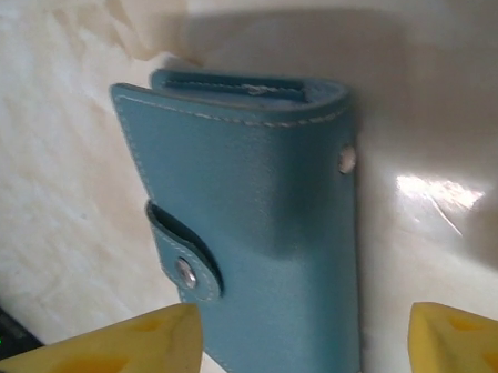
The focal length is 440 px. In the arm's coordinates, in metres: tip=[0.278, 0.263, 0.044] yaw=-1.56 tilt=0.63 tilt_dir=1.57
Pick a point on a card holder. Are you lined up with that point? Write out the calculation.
Card holder: at (237, 153)
Spot straight below the gripper: (349, 277)
Error right in the image ≈ -0.024 m
Error up in the image ≈ 0.031 m
Image right, in the arm's axes = (cos(yaw), sin(yaw)) = (cos(-1.56), sin(-1.56)) = (0.011, -1.000)
Image up, in the arm's axes = (-sin(yaw), cos(yaw)) = (1.000, 0.011)
Move = error right × image right + error up × image up = -0.024 × (0.011, -1.000) + 0.031 × (1.000, 0.011) = (0.031, 0.024) m
Target = tip + move = (0.278, 0.263) + (0.031, 0.024) = (0.309, 0.287) m
Length of the move = √(0.031² + 0.024²) = 0.039 m
Lined up (within 0.02 m)? 0.039 ≥ 0.02, so no
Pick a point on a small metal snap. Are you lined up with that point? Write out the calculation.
Small metal snap: at (185, 270)
Spot straight below the gripper: (349, 277)
Error right in the image ≈ -0.049 m
Error up in the image ≈ -0.014 m
Image right, in the arm's axes = (cos(yaw), sin(yaw)) = (cos(-1.56), sin(-1.56)) = (0.011, -1.000)
Image up, in the arm's axes = (-sin(yaw), cos(yaw)) = (1.000, 0.011)
Move = error right × image right + error up × image up = -0.049 × (0.011, -1.000) + (-0.014) × (1.000, 0.011) = (-0.015, 0.049) m
Target = tip + move = (0.278, 0.263) + (-0.015, 0.049) = (0.263, 0.312) m
Length of the move = √((-0.015)² + 0.049²) = 0.051 m
Lined up (within 0.02 m)? 0.051 ≥ 0.02, so no
